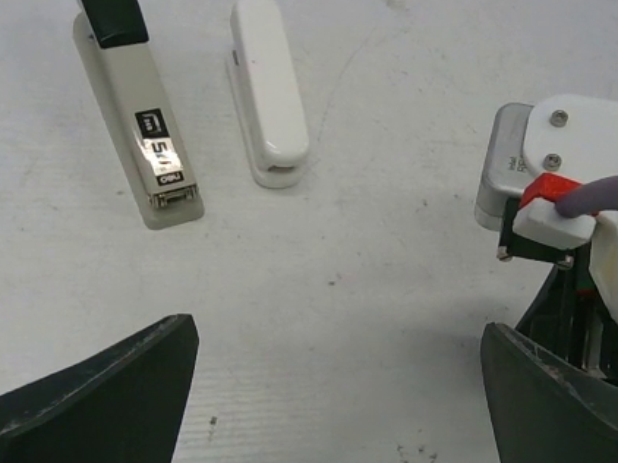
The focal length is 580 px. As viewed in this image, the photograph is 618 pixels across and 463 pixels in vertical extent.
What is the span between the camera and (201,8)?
1.302ft

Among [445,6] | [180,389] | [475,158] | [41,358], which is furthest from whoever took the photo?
[445,6]

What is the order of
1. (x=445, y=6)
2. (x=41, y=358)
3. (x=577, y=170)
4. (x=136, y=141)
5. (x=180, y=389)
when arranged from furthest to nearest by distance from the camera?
(x=445, y=6) > (x=136, y=141) > (x=41, y=358) > (x=577, y=170) > (x=180, y=389)

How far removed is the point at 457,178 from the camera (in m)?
0.38

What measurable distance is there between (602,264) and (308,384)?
162 mm

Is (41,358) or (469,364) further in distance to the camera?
(469,364)

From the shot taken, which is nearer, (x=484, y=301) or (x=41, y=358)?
(x=41, y=358)

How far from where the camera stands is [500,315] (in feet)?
1.10

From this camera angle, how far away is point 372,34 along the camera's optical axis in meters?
0.42

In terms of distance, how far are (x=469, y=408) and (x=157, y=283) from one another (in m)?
0.18

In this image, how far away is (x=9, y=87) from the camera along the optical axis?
340 millimetres

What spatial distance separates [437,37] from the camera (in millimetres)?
433

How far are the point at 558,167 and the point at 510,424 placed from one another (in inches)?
3.72

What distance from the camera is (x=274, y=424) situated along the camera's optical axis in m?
0.28

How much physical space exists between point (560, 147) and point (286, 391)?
7.08 inches

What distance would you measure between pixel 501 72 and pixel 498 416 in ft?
1.19

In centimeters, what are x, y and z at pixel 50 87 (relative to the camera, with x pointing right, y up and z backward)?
(-14.7, 8.2, -34.5)

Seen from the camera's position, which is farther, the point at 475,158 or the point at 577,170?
the point at 475,158

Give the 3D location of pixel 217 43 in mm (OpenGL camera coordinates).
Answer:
(-58, 121, -386)

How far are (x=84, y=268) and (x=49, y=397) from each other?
0.22 meters

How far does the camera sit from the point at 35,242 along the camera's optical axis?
0.989 feet

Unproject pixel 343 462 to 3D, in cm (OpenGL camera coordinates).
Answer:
(1.7, -11.5, -28.0)

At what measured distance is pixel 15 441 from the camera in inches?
2.96
